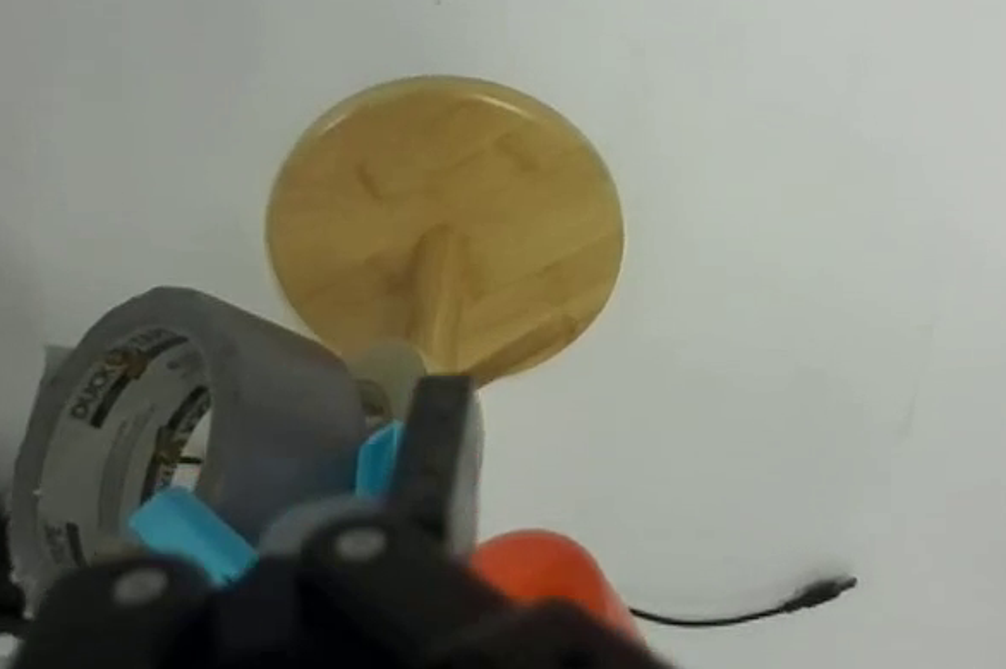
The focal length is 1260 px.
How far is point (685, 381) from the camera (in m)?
0.642
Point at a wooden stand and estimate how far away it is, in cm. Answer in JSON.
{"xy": [443, 210], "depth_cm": 57.0}
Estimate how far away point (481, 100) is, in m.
0.545
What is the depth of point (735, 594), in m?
0.729
